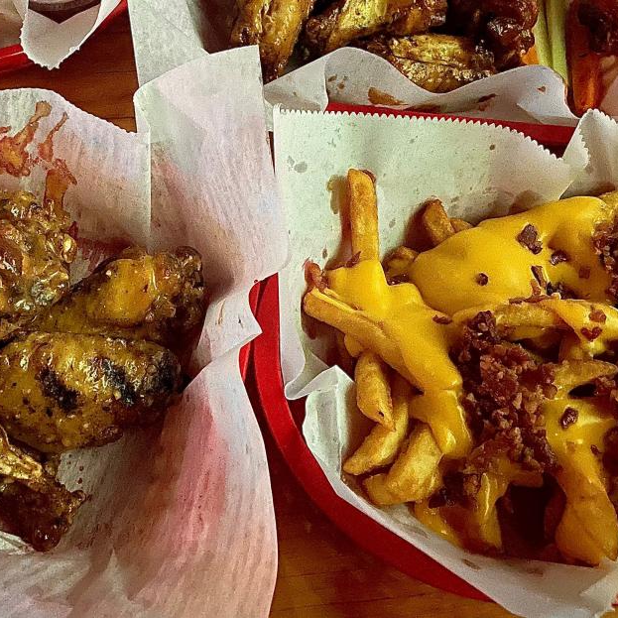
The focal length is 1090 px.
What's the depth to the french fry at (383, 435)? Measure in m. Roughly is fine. 0.41 m
